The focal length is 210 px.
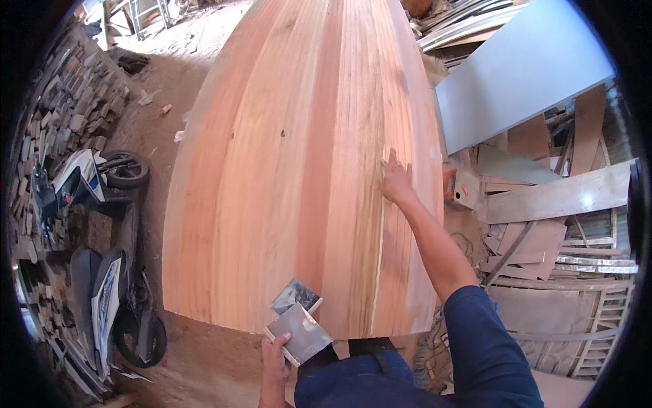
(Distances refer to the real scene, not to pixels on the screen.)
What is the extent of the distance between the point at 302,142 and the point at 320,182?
0.126 m

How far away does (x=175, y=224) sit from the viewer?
489 mm

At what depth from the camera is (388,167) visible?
19.17 inches

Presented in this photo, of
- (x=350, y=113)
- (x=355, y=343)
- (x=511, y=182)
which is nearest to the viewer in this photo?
(x=350, y=113)

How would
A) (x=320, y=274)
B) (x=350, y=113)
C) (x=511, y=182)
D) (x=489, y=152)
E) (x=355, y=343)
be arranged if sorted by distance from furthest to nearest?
(x=489, y=152)
(x=511, y=182)
(x=355, y=343)
(x=350, y=113)
(x=320, y=274)

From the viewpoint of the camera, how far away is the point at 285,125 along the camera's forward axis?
1.836 ft

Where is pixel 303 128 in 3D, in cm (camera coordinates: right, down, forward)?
(-5.9, -23.5, 56.7)

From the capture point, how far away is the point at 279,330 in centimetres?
37.4

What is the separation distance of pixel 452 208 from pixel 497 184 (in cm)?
60.2

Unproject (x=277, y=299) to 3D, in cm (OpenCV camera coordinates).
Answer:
(-9.6, 18.1, 39.5)

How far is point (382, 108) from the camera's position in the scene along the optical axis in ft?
1.984

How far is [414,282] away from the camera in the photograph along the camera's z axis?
55.0cm

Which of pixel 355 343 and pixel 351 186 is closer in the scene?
pixel 351 186

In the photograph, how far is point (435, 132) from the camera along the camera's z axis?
1.990ft

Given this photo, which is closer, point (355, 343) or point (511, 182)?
point (355, 343)

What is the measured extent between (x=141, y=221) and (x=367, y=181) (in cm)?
137.9

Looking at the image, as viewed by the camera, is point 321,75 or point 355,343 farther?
point 355,343

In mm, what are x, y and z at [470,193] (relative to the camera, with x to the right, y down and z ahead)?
(938, -112, 1099)

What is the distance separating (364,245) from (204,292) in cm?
46.3

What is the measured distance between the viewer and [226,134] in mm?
533

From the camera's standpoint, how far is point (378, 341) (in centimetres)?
60.2

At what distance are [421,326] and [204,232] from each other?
0.716 meters

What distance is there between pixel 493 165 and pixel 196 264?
2.005 meters
